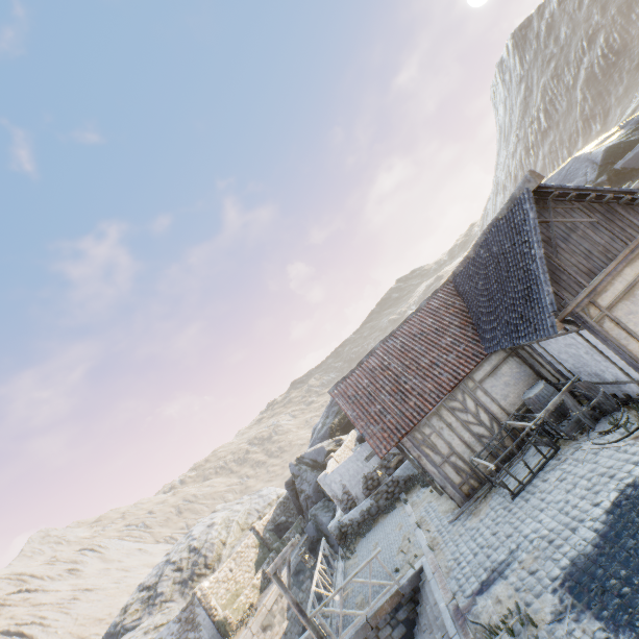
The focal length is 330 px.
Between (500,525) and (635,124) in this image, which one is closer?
(500,525)

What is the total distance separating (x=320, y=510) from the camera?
24.6m

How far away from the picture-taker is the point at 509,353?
1207 centimetres

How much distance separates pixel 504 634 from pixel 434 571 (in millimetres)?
3420

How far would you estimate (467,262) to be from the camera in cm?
1329

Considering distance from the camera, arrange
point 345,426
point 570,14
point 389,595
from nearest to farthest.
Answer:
point 389,595 → point 345,426 → point 570,14

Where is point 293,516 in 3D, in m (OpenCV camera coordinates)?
(-2.29, 17.24, 29.46)

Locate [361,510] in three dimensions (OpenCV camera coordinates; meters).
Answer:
(2.13, 9.76, 17.21)

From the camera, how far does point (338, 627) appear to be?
37.3ft

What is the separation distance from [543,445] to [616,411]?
2162 millimetres

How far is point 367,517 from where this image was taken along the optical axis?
1709 cm

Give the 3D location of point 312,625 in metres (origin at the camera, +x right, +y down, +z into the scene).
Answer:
(-0.23, 9.56, 10.54)

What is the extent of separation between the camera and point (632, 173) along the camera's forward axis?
19.5 meters

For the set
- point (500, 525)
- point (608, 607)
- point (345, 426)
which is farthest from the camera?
point (345, 426)

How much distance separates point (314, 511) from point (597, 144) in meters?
32.6

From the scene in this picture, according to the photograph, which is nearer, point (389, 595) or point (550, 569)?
point (550, 569)

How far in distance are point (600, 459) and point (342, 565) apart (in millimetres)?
12077

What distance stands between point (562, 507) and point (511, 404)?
4.22 meters

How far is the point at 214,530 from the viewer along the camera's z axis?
3166cm

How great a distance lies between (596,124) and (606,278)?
3347 inches

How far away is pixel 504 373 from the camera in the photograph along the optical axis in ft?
39.3

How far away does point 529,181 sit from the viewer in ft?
27.5

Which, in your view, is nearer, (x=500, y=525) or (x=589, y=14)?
(x=500, y=525)
